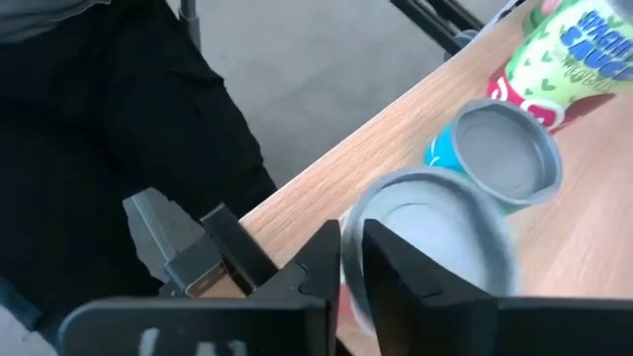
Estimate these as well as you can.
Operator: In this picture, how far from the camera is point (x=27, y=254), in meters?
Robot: 0.396 m.
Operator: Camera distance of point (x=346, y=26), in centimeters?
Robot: 148.7 cm.
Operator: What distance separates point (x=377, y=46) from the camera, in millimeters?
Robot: 1460 mm.
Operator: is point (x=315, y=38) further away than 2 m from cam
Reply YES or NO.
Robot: NO.
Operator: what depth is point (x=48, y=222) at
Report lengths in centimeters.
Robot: 41.7 cm.
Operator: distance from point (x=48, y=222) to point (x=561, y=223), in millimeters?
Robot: 555 mm.
